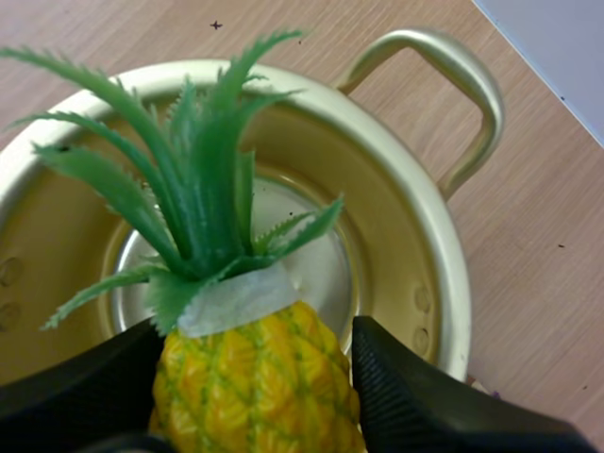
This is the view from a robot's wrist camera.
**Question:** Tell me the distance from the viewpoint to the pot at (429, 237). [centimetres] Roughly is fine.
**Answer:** approximately 12cm

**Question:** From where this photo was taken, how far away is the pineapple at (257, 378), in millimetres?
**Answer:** approximately 83mm

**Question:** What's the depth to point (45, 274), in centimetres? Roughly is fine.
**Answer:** approximately 14cm

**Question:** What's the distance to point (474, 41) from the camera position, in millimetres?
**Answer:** approximately 205mm

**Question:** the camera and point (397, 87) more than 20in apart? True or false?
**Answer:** false

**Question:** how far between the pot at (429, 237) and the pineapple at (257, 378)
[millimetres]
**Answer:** approximately 68mm

